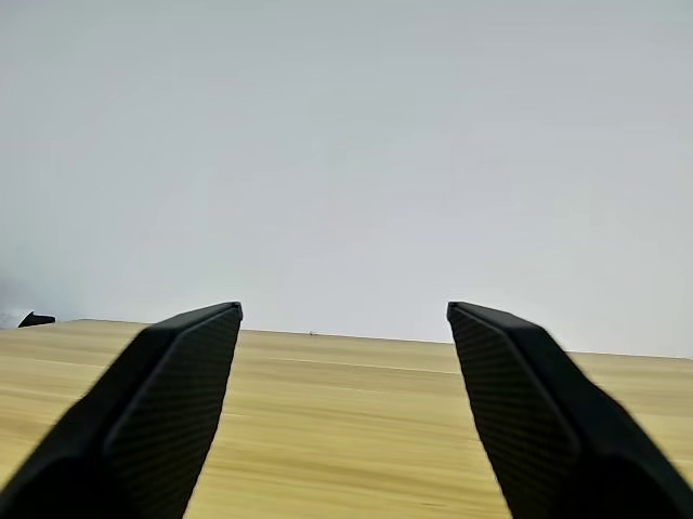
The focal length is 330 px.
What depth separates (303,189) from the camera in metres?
0.692

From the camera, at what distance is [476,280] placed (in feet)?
2.204

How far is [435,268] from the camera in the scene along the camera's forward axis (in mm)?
680

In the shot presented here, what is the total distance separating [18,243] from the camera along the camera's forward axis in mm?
815

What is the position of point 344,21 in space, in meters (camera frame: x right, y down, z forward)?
(-0.006, -0.494, 0.625)

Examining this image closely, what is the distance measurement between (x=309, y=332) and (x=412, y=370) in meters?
0.293

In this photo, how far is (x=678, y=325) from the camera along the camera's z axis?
625 mm

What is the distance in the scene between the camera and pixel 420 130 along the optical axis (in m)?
0.639

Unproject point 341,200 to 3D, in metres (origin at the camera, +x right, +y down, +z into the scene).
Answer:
(-0.014, -0.168, 0.684)

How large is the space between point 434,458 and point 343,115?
61.4 cm

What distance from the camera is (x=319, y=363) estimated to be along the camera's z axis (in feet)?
1.824

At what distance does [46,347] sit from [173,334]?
0.751 metres

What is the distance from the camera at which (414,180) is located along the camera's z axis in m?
0.657

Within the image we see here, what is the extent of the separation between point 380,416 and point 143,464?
13.64 inches

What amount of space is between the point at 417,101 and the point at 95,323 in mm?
891

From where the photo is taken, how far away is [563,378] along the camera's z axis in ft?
0.198

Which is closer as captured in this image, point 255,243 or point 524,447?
point 524,447

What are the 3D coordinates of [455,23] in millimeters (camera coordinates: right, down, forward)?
(194, -470, 597)

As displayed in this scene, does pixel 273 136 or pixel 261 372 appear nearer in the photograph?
pixel 261 372

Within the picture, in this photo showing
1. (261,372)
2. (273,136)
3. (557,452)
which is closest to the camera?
(557,452)

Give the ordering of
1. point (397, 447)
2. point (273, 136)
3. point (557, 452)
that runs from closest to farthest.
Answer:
point (557, 452) < point (397, 447) < point (273, 136)

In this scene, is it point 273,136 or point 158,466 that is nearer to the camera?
point 158,466
